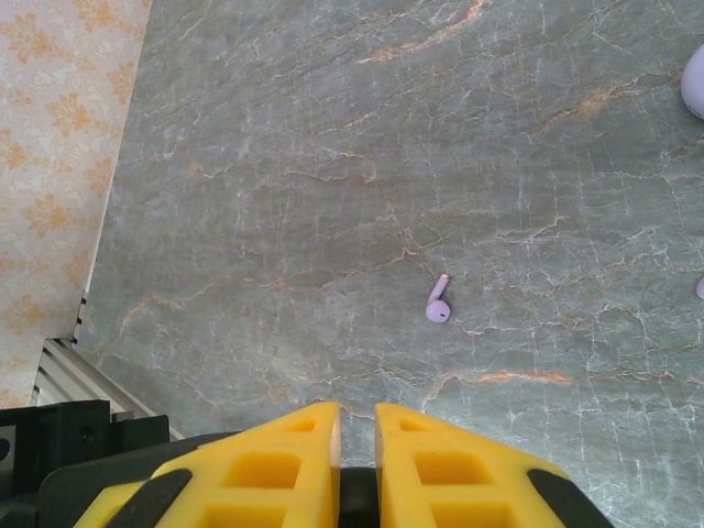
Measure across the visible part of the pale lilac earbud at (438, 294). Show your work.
Actual size ≈ 2.9 cm
Edge pixels: (438, 279), (438, 321)
Size in pixels = 321 - 279 = 42 px
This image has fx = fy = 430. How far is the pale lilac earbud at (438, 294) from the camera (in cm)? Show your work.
Depth = focal length · actual size / size in pixels = 430 · 2.9 / 42 = 29.7 cm
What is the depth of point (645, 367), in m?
0.23
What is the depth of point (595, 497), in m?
0.24
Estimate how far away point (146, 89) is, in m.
0.54
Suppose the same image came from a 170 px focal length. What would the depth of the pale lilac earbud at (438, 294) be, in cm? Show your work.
Depth = focal length · actual size / size in pixels = 170 · 2.9 / 42 = 11.7 cm
